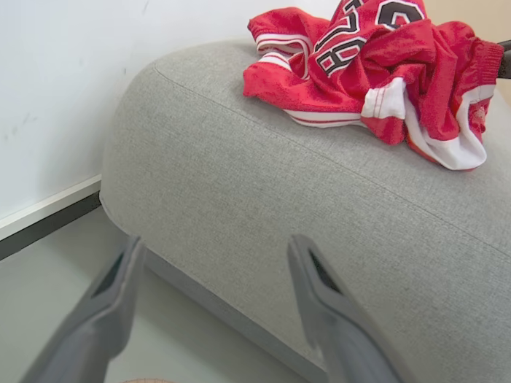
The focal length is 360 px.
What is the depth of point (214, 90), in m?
0.400
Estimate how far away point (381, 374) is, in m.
0.064
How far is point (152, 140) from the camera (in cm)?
42.0
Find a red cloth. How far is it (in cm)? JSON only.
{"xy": [387, 72], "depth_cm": 34.4}
